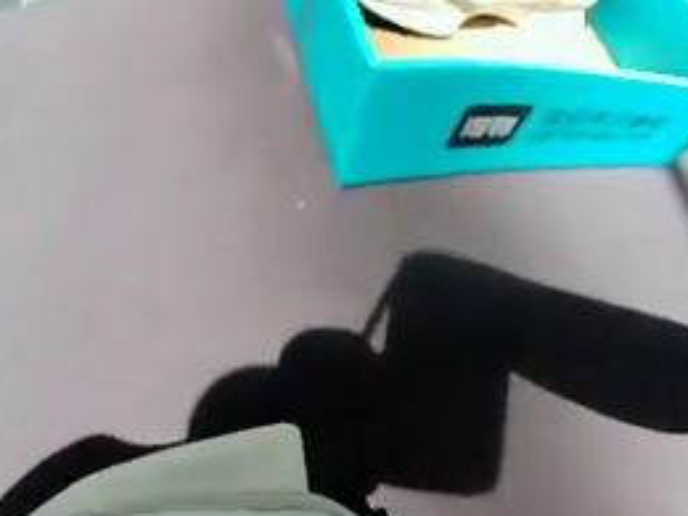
1. Pick the farther one: the point at x=72, y=456 or the point at x=583, y=363.
point at x=583, y=363
2. Can you tell if the point at x=572, y=218 is more than 100 cm away from the camera? Write 1 for yes and 0 for no.
0
3. depth from camera for the point at x=173, y=411
I need it in centimetres. Leave out the unit.
35
4. Depth to the point at x=210, y=86, please. I need it in centimetres. Leave out the unit.
47
